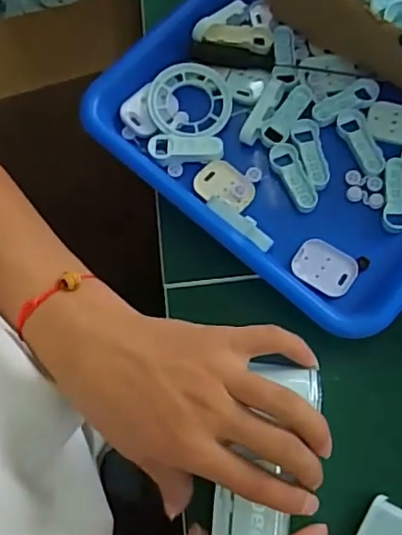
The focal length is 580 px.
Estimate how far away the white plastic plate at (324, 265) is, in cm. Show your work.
Opposite edges: (296, 252), (352, 285)
Real size ≈ 4.2 cm
Size in pixels = √((352 − 296)² + (285 − 252)²) = 65 px
Distance = focal length × real size / size in pixels = 580 × 4.2 / 65 = 37.5 cm
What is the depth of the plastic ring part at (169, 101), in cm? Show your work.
Opposite edges: (147, 99), (232, 99)
Real size ≈ 5.9 cm
Size in pixels = 232 − 147 = 85 px
Distance = focal length × real size / size in pixels = 580 × 5.9 / 85 = 40.3 cm
